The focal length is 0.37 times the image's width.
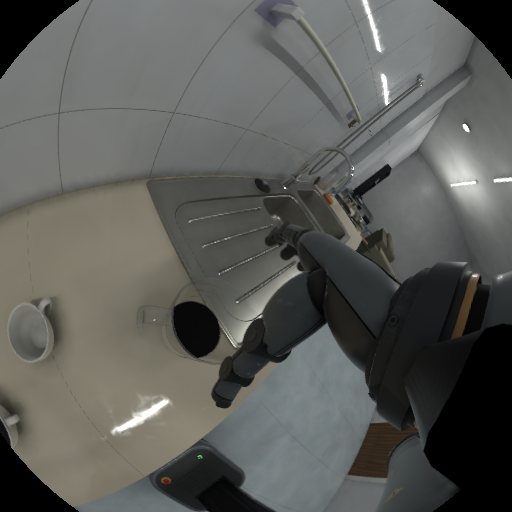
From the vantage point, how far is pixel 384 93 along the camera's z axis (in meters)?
0.513

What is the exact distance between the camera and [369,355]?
0.049 meters

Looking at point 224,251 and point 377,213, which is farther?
point 377,213

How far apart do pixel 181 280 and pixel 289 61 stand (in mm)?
596

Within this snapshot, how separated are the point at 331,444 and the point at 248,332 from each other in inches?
89.92

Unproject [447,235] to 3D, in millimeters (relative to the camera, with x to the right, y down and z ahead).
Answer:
(4633, -496, 2813)

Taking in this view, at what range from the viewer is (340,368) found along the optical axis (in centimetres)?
172.6

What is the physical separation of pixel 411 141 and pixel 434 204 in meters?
2.280

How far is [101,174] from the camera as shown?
30.9cm

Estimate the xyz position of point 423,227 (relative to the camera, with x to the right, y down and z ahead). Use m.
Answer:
(4.054, -0.690, 3.219)

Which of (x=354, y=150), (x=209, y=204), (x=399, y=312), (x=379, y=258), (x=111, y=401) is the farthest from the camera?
(x=379, y=258)

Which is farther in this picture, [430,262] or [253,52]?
[430,262]

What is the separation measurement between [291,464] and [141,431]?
1652mm

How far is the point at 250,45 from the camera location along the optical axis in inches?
8.19

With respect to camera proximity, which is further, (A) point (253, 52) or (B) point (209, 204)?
(B) point (209, 204)

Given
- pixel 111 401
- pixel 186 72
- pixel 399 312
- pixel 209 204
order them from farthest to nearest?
pixel 209 204 > pixel 186 72 > pixel 111 401 > pixel 399 312

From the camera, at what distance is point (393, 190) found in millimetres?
3481

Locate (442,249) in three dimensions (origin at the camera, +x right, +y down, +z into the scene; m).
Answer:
(4.593, -0.160, 2.978)

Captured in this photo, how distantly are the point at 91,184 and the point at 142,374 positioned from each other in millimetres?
436

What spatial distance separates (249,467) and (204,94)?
6.200 ft

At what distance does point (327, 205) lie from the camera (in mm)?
1245

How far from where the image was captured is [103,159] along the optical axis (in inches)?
11.03

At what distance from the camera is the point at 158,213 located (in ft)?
1.341
